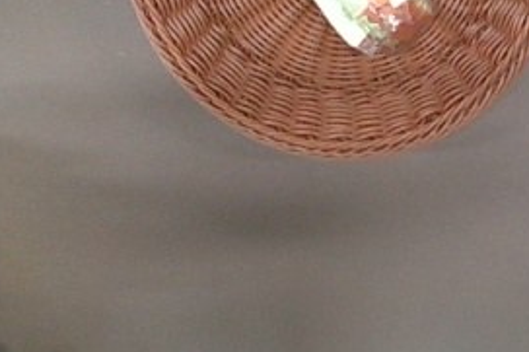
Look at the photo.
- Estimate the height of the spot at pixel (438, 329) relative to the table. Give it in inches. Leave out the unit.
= 0.0
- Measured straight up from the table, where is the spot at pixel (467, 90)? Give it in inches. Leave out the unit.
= 1.9
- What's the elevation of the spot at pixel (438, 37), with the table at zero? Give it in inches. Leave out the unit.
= 0.6
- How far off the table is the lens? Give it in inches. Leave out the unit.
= 22.4
